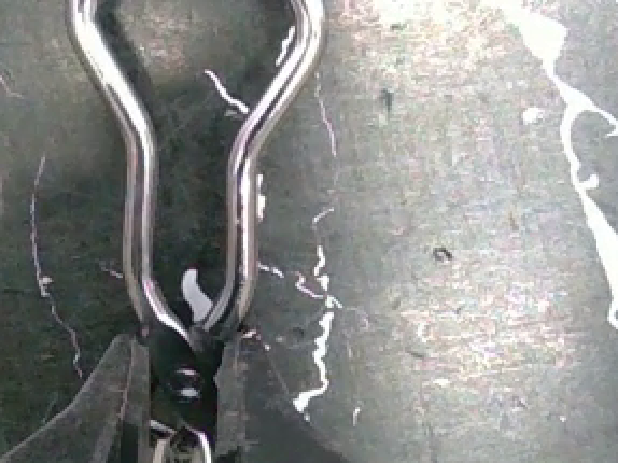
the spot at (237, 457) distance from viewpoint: 0.093 meters
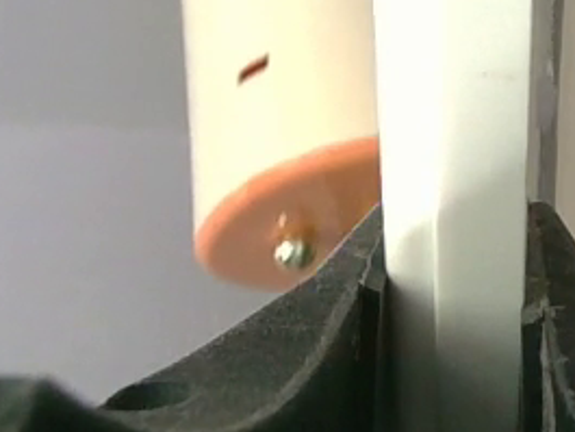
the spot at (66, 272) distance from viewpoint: 0.983 meters
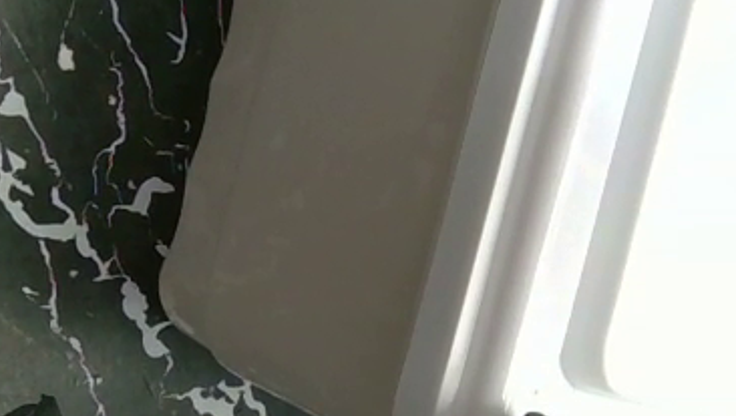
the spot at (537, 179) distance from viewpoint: 0.154 meters
